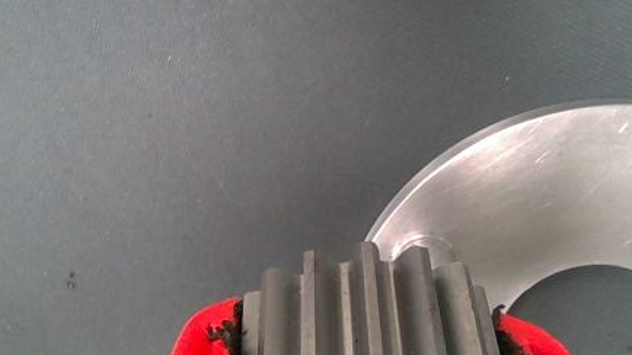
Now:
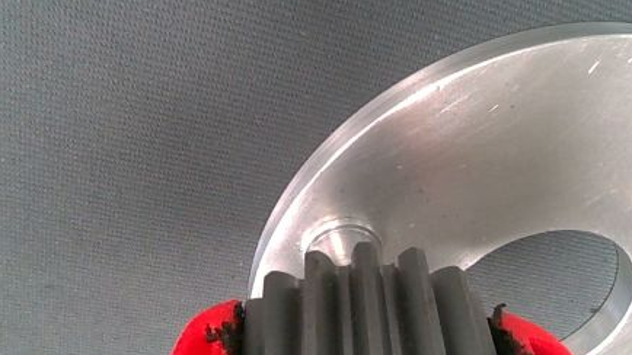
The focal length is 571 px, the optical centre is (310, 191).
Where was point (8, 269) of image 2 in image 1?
[157, 217]
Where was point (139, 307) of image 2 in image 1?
[246, 270]
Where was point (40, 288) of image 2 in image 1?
[176, 238]
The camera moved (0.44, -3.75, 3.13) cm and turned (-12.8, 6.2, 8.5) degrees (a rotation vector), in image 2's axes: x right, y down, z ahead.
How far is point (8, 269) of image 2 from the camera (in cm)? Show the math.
Match in image 1: (157, 217)
Lens distortion: small
Without the rotation = (157, 217) rotated by (12.8, -6.2, -8.5) degrees = (83, 116)
Parallax in y = 116 − 269 = -153 px
Pixels from centre = 116 − 191 = -75 px
Depth = (focal length × move down − pixels from centre × move ahead) ÷ parallax = (571 × (-3.75) − (-75) × 3.13) ÷ (-153) = (-2141.25 − (-234.75)) ÷ (-153) = -1906.5 ÷ (-153) = 12.5 cm
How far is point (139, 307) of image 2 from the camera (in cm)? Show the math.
Match in image 1: (246, 270)
Lens distortion: small
Without the rotation = (246, 270) rotated by (12.8, -6.2, -8.5) degrees = (186, 156)
Parallax in y = 156 − 307 = -151 px
Pixels from centre = 156 − 191 = -35 px
Depth = (focal length × move down − pixels from centre × move ahead) ÷ parallax = (571 × (-3.75) − (-35) × 3.13) ÷ (-151) = (-2141.25 − (-109.55)) ÷ (-151) = -2031.7 ÷ (-151) = 13.5 cm
